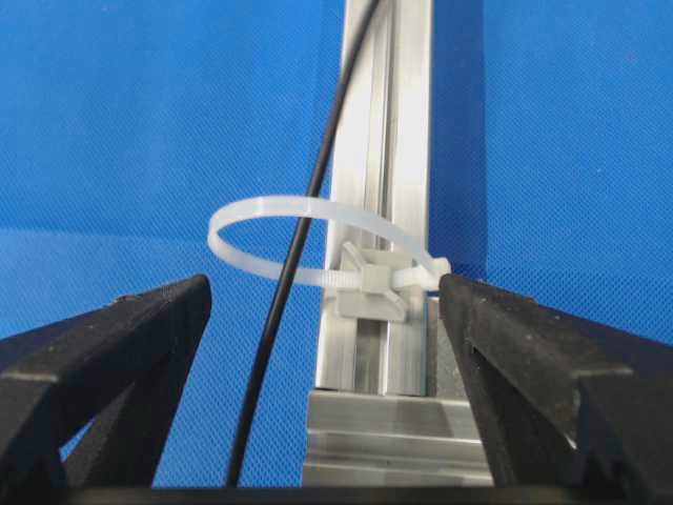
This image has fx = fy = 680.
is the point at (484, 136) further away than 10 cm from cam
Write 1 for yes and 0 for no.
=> 1
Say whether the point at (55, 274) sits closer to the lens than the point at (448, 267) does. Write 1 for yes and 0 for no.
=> 0
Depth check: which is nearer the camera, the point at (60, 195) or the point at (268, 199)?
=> The point at (268, 199).
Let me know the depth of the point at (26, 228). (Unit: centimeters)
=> 23.2 cm.
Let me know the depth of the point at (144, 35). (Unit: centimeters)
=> 26.3 cm.
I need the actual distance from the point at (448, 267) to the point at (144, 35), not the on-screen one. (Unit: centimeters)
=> 16.0 cm.
